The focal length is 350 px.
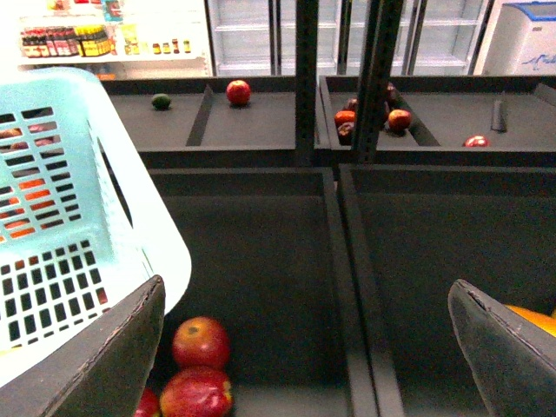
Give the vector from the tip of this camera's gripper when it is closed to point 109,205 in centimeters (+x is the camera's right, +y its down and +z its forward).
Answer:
(-18.7, -3.0, 26.3)

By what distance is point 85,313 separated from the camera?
0.357m

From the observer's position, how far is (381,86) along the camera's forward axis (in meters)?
0.736

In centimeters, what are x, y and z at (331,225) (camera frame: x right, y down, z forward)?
(10.2, 2.5, 66.5)

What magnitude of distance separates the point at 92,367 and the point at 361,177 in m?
0.794

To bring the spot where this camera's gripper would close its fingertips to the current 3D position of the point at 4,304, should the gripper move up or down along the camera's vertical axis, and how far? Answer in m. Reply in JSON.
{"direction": "down", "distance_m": 0.073}

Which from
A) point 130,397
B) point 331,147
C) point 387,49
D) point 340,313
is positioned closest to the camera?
point 130,397

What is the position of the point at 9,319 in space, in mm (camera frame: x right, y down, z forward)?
(-272, 108, 347)

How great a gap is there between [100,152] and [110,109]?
60mm

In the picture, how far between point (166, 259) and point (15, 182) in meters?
0.254

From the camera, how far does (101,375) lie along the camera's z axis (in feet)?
0.226

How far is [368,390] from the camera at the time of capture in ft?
1.297

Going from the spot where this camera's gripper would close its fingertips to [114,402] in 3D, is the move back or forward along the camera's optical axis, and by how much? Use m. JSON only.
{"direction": "back", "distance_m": 0.026}

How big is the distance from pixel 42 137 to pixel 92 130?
0.210 ft

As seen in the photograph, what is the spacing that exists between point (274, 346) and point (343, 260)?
0.604 ft

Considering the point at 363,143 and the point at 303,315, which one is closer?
the point at 303,315

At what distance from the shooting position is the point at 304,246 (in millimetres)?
679

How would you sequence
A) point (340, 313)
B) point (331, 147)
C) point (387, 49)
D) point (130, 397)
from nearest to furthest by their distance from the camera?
point (130, 397)
point (340, 313)
point (387, 49)
point (331, 147)

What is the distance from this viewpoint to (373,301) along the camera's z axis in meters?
0.506

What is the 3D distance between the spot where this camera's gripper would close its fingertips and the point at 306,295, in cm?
49.7

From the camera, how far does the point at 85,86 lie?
308 millimetres

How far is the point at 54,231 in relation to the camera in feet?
1.325

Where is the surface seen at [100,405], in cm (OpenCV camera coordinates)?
(-3.6, 3.9, 6.9)

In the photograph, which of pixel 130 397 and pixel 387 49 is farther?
pixel 387 49

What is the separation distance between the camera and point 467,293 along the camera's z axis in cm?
9.0

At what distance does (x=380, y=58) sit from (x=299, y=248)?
1.365ft
